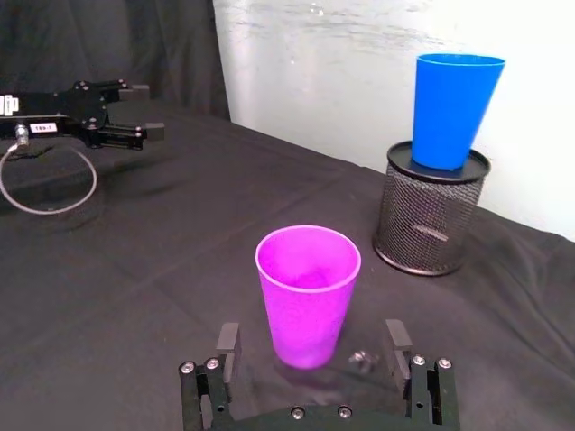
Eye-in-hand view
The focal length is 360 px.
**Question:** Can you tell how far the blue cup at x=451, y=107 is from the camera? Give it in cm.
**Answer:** 25.9

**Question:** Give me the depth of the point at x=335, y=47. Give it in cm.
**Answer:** 79.2

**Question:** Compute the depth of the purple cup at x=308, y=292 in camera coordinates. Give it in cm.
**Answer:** 18.6

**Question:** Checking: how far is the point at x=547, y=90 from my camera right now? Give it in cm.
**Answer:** 56.4

